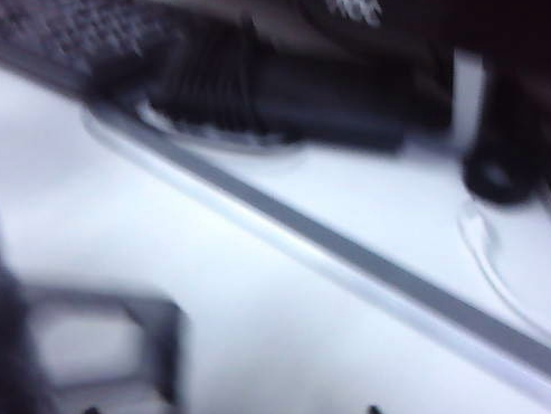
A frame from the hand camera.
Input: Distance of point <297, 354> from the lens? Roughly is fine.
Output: 0.18 m.
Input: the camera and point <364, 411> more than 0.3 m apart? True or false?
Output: False.
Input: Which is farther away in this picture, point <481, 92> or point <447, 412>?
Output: Point <481, 92>.
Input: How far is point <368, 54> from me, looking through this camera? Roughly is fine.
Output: 0.31 m.
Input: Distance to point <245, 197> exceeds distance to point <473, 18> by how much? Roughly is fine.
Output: 0.06 m.
